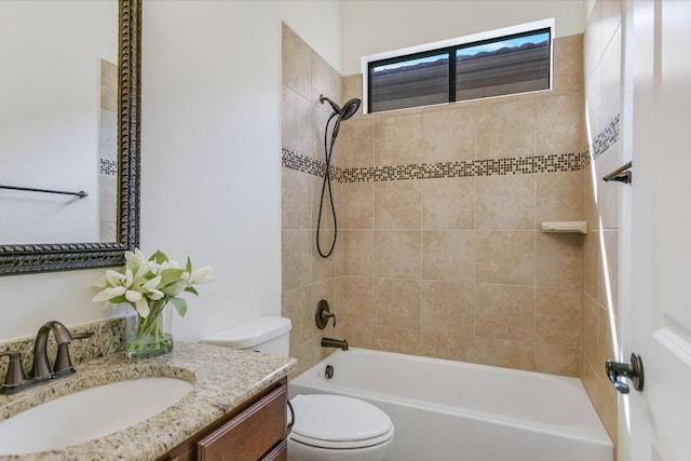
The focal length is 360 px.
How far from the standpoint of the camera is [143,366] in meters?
0.96

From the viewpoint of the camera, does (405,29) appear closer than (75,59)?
No

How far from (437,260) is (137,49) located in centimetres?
194

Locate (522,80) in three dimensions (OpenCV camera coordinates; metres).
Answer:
(1.14, -0.97, 2.32)

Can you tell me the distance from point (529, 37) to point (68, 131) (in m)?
2.54

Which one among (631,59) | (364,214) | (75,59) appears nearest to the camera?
(75,59)

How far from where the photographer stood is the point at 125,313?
1111mm

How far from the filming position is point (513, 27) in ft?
7.26

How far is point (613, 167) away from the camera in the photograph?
1.46 meters

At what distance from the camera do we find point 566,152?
82.3 inches

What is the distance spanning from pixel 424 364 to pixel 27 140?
2238 millimetres

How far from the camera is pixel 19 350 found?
0.85 meters

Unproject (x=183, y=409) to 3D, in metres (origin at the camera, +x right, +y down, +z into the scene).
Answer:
(-0.33, 0.37, 0.73)

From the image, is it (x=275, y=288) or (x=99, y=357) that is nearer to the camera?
(x=99, y=357)

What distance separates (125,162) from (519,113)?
6.92ft

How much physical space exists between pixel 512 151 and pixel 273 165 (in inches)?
56.9

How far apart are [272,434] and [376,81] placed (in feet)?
7.98

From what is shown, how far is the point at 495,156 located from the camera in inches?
88.5

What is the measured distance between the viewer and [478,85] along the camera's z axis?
95.3 inches

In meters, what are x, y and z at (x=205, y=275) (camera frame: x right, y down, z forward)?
(-0.45, 0.14, 1.15)

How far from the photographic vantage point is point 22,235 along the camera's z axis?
882mm

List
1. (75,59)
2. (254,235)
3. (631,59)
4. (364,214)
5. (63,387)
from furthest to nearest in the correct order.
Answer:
(364,214), (254,235), (631,59), (75,59), (63,387)

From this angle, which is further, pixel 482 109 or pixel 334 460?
pixel 482 109
